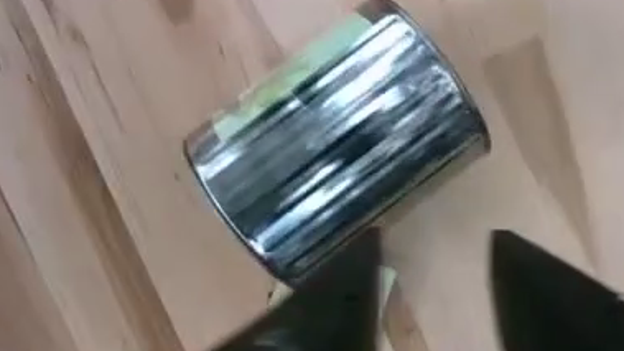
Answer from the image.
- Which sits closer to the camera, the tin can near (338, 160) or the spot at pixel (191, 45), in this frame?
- the tin can near (338, 160)
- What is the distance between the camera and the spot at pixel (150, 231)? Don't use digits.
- twenty-eight centimetres
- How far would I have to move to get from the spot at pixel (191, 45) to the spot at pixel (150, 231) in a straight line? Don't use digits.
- nine centimetres
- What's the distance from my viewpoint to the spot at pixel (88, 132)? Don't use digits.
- twenty-eight centimetres
